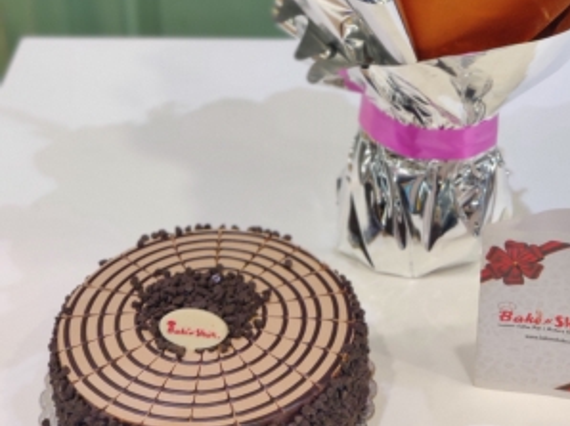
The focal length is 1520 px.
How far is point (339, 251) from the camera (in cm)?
111.1
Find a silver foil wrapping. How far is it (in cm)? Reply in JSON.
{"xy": [419, 98], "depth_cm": 100.5}
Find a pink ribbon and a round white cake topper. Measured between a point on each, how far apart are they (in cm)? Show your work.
Pink ribbon: pixel (427, 136), depth: about 105.3 cm
Round white cake topper: pixel (194, 329), depth: about 92.7 cm
Gap across the image: about 18.3 cm
Depth gap = 105.3 - 92.7 = 12.6 cm
Total distance = sqrt(gap across the image^2 + depth gap^2) = sqrt(18.3^2 + 12.6^2) = 22.2 cm
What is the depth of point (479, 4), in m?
0.988
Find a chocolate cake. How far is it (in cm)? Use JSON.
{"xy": [211, 360], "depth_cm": 91.1}
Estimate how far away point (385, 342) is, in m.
1.023
